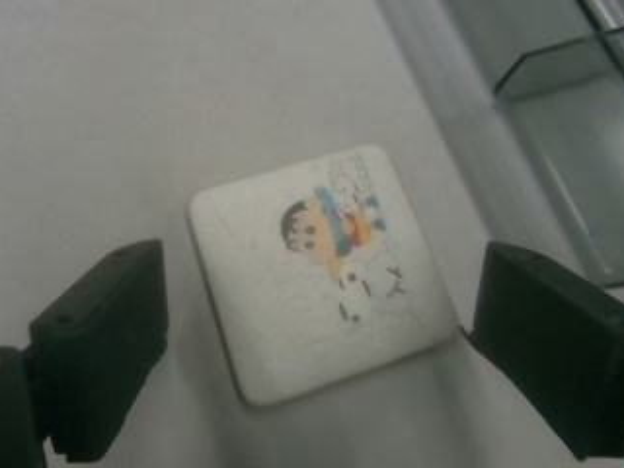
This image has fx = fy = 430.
The tile near (x=320, y=270) is approximately 5.8 centimeters in width.
